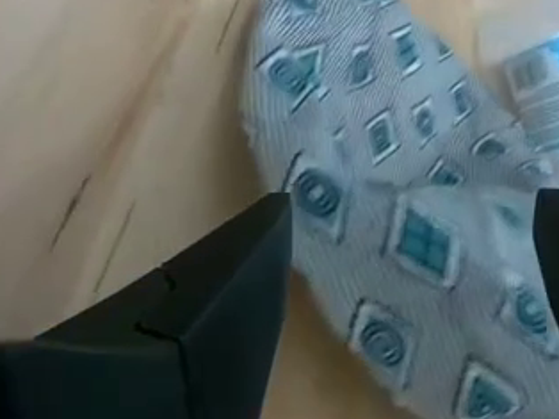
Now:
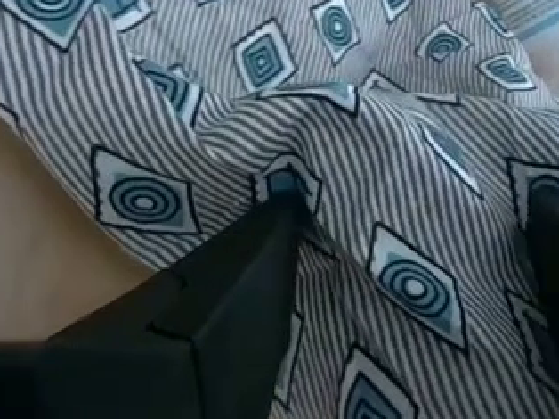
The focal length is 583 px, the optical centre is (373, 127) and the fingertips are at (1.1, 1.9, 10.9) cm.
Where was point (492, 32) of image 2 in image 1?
[524, 146]
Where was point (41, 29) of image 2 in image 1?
[281, 94]
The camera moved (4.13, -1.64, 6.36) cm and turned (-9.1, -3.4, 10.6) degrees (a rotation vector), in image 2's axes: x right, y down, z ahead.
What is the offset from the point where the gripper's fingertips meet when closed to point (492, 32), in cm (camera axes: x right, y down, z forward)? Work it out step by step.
Same point in image 1: (524, 146)
Lens distortion: small
With the camera's turn undone = (524, 146) rotated by (9.1, 3.4, -10.6) degrees = (556, 21)
Parallax in x = 556 - 492 = 64 px
Pixels from centre = 556 - 373 = 183 px
Depth = (focal length * move right - pixels from centre * move ahead) / parallax = (583 * 4.13 - 183 * 6.36) / 64 = (2407.79 - 1163.88) / 64 = 1243.91 / 64 = 19.4 cm
Right of the camera = (x - centre x) * depth / focal length = (492 - 373) * 19.4 / 583 = 4.0 cm
Down from the camera = (y - centre y) * depth / focal length = (32 - 127) * 19.4 / 583 = -3.2 cm
Offset = (right, down, depth) - fingertips = (4.0, -3.2, 19.4) - (1.1, 1.9, 10.9) = (2.9, -5.1, 8.5) cm
Would closing now pinch that exact spot? no
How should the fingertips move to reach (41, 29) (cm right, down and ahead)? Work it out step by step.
Same point in image 1: (281, 94)
Lens distortion: small
With the camera's turn undone = (281, 94) rotated by (9.1, 3.4, -10.6) degrees = (301, 15)
Parallax in x = 301 - 41 = 260 px
Pixels from centre = 301 - 373 = -72 px
Depth = (focal length * move right - pixels from centre * move ahead) / parallax = (583 * 4.13 - (-72) * 6.36) / 260 = (2407.79 - (-457.92)) / 260 = 2865.71 / 260 = 11.0 cm
Right of the camera = (x - centre x) * depth / focal length = (41 - 373) * 11.0 / 583 = -6.3 cm
Down from the camera = (y - centre y) * depth / focal length = (29 - 127) * 11.0 / 583 = -1.8 cm
Offset = (right, down, depth) - fingertips = (-6.3, -1.8, 11.0) - (1.1, 1.9, 10.9) = (-7.4, -3.7, 0.1) cm
Would closing now pinch that exact spot? no
